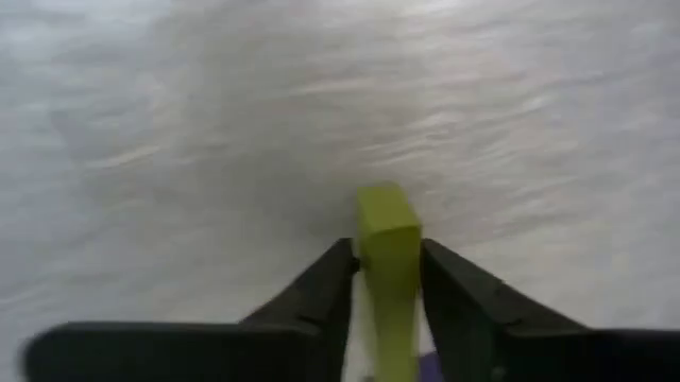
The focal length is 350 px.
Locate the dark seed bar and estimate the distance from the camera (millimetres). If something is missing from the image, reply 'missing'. missing
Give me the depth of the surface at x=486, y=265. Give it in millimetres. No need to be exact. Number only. 152
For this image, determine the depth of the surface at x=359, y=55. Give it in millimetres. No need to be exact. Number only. 95
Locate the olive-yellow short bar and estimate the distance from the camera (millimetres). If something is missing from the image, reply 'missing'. x=385, y=221, 94 mm
